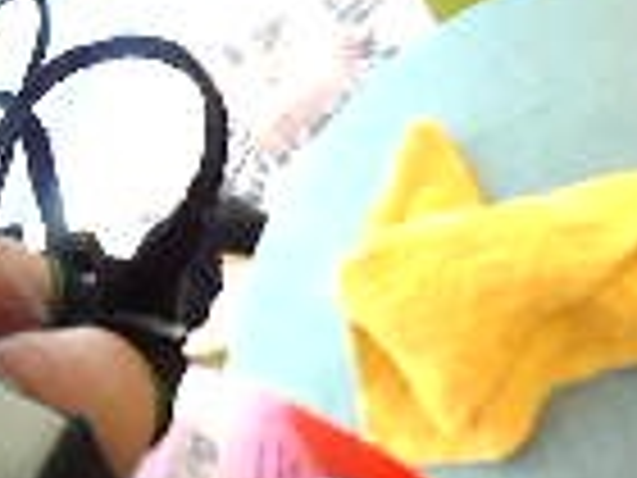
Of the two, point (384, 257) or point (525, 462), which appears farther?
point (384, 257)

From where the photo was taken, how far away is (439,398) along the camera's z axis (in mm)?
149

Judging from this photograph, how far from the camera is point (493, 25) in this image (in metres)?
0.397

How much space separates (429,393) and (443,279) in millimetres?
54

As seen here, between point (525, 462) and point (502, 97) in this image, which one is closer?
point (525, 462)

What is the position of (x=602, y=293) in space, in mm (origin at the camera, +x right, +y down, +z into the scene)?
(106, 16, 111)

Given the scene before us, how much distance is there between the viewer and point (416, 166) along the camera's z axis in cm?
28.6

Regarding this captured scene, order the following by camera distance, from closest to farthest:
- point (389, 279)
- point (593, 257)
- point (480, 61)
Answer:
point (593, 257) < point (389, 279) < point (480, 61)

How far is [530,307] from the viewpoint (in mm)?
124

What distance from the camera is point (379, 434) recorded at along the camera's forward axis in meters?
0.193

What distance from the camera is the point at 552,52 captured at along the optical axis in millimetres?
283

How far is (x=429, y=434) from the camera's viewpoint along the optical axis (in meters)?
0.170

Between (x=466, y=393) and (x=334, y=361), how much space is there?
141 millimetres

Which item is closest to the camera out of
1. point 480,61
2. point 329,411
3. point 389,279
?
point 389,279

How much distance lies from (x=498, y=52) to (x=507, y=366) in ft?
1.164

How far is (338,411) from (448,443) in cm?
9.5

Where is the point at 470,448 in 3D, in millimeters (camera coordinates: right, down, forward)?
(67, 96, 143)

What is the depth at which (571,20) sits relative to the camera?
0.298 m

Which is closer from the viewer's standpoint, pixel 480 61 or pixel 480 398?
pixel 480 398

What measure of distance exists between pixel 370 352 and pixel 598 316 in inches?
5.14

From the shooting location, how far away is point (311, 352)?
0.296 meters

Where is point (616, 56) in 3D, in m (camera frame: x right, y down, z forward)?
(0.219, -0.173, 0.222)

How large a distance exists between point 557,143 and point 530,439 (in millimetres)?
194
